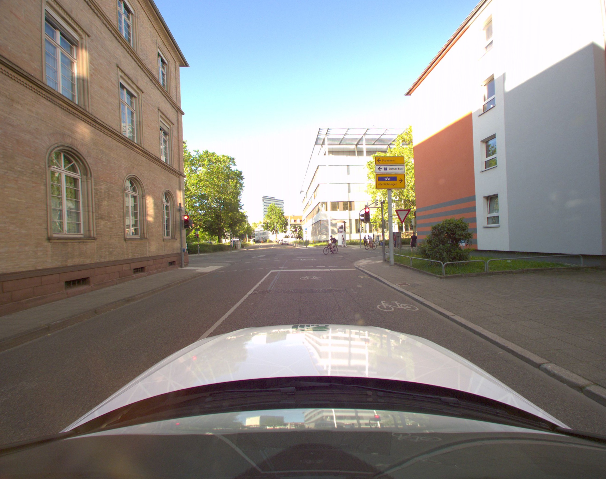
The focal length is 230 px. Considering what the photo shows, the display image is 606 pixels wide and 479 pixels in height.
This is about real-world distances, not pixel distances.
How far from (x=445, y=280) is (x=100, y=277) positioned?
11745 millimetres

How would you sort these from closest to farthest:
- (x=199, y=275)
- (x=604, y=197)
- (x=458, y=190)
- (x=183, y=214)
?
(x=604, y=197)
(x=199, y=275)
(x=458, y=190)
(x=183, y=214)

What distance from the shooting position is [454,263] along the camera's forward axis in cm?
850

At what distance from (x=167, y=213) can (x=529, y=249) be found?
18208 mm

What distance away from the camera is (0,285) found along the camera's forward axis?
5152 mm

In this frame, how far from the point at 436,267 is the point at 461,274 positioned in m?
1.10

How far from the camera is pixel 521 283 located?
616cm

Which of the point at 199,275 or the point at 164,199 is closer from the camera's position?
the point at 199,275

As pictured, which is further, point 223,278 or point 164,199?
point 164,199

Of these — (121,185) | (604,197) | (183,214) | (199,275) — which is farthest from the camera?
(183,214)

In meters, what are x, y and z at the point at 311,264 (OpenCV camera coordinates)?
(0.24, 1.55, 13.53)

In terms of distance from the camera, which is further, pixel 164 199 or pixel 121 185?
pixel 164 199

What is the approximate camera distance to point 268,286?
7.58 meters

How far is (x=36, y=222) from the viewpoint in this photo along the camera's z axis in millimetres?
6019

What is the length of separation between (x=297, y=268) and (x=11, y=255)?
925 cm

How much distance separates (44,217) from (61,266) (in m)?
1.47

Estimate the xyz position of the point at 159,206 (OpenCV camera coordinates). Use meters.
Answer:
(-7.90, -1.68, 12.10)

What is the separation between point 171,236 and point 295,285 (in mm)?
9984

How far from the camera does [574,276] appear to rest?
6.59 m

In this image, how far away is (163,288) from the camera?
8.24m

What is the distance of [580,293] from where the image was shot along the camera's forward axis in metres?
4.95

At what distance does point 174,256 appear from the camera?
1338cm

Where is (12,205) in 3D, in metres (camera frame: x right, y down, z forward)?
(-7.19, -0.80, 5.53)
